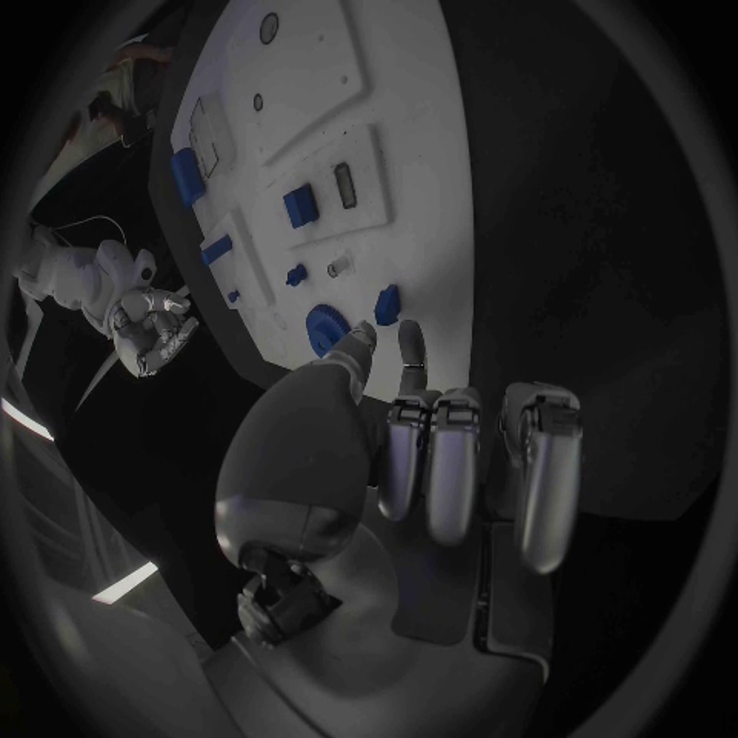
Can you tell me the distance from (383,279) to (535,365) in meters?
0.130

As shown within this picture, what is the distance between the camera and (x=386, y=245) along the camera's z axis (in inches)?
5.43

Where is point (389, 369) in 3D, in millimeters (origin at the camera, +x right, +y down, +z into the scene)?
(18, -1, 221)

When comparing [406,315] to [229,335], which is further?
[229,335]

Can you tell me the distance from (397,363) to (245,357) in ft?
1.579

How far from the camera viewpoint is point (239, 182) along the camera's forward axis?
163mm

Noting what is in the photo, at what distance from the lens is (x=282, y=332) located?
30.5 centimetres

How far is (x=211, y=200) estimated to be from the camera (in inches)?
7.88

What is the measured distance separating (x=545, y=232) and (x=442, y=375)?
0.126 metres

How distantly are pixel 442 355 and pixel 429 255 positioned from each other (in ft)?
0.233

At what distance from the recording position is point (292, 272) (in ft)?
0.619

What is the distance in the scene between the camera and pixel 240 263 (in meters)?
0.226

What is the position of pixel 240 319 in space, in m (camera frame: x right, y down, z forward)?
(-0.276, -0.086, 0.386)

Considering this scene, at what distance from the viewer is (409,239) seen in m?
0.127

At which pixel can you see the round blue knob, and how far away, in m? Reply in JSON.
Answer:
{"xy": [325, 326], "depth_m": 0.213}

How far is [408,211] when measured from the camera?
0.116m

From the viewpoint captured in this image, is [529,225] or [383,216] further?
[383,216]

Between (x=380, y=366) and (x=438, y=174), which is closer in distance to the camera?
(x=438, y=174)
